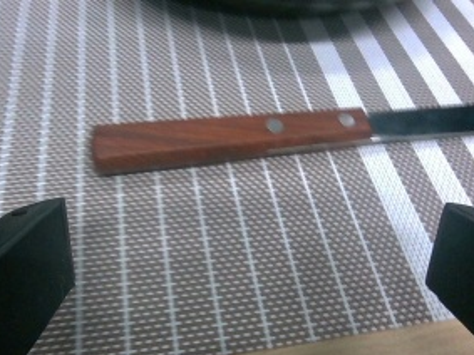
For a 1 inch opening, is the dark brown wooden handle narrow enough? (Y/N)
Y
How long is the dark brown wooden handle please in inches?
Approximately 4.0 inches
What's the camera's distance to the dark brown wooden handle in inches?
Approximately 4.7 inches
